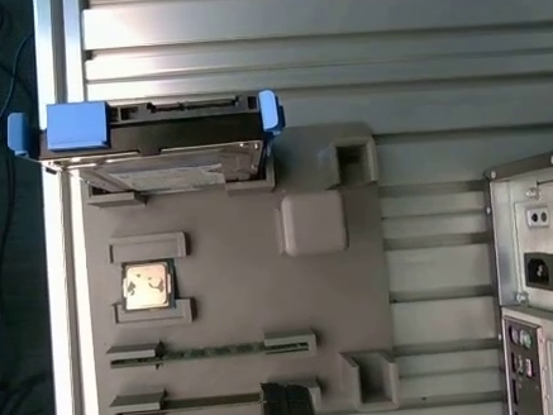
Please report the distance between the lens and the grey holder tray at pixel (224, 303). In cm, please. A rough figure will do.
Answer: Roughly 36cm.
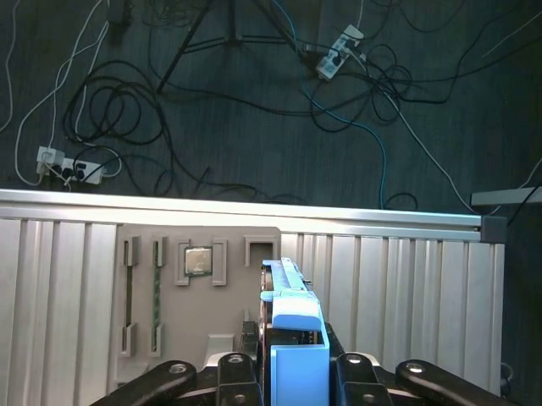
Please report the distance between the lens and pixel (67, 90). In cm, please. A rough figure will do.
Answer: Roughly 126cm.
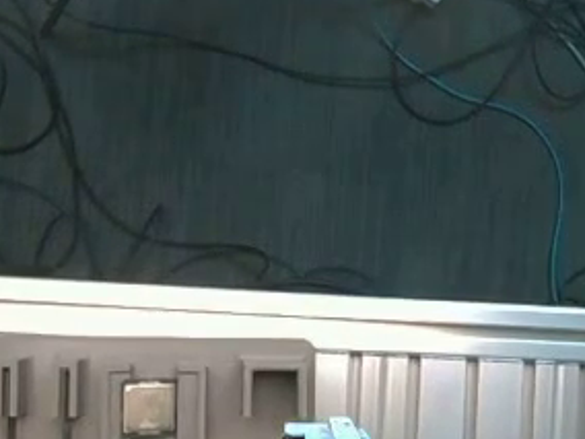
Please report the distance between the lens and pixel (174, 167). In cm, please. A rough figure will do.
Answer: Roughly 139cm.
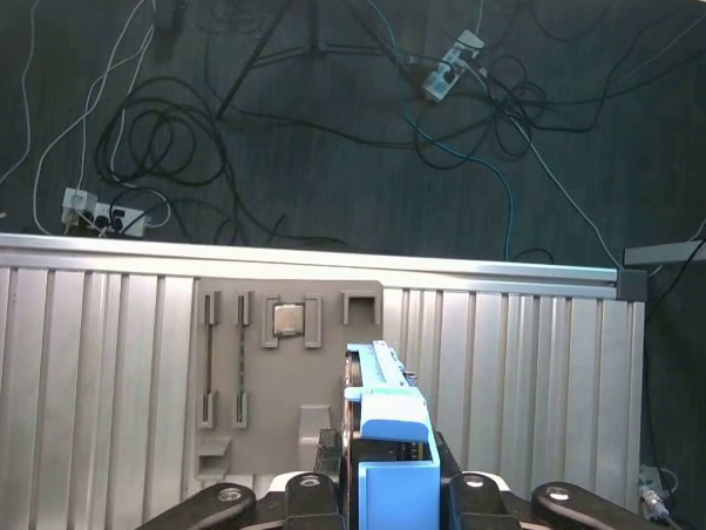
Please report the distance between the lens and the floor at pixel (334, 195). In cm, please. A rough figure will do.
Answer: Roughly 139cm.
